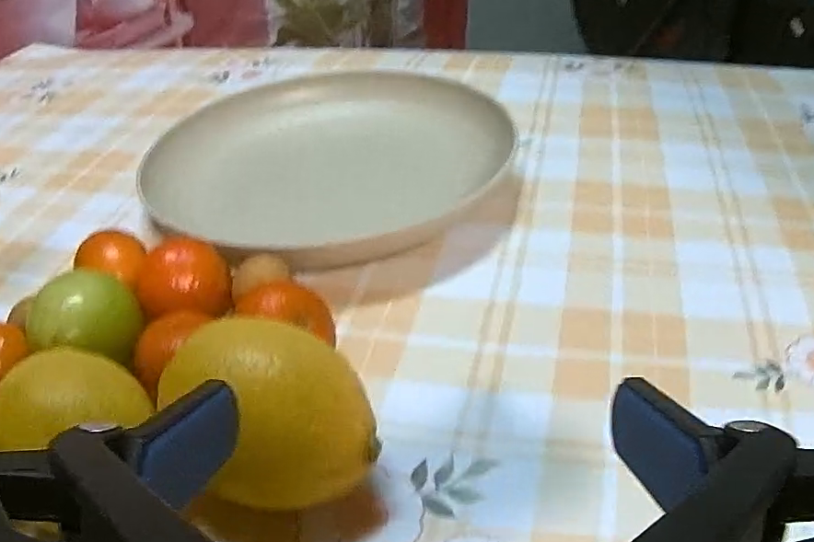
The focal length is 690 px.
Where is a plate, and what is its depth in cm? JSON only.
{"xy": [325, 171], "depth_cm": 36.7}
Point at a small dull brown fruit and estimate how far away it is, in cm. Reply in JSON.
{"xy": [263, 267], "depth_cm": 26.1}
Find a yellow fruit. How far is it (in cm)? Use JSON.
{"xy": [305, 442], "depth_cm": 17.4}
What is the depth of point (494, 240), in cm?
31.4
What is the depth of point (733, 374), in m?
0.230
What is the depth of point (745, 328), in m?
0.250
